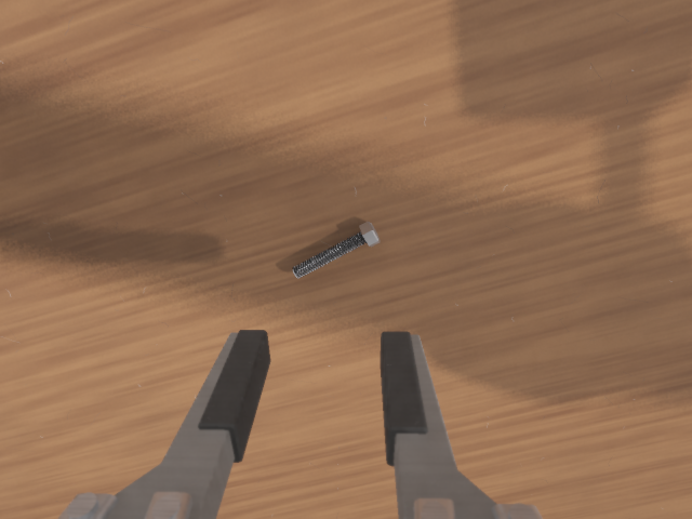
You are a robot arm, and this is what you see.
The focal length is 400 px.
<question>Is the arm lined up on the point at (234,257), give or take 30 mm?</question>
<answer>Nope.</answer>
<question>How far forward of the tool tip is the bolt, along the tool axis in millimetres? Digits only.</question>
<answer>55</answer>
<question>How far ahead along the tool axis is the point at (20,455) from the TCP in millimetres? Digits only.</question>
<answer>46</answer>
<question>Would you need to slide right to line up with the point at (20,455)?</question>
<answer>Nope.</answer>
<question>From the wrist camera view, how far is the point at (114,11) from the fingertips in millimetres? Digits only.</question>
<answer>134</answer>
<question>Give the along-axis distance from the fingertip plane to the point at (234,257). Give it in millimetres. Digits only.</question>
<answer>59</answer>
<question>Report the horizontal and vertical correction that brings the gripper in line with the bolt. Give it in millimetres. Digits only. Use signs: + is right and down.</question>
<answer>(2, -6)</answer>
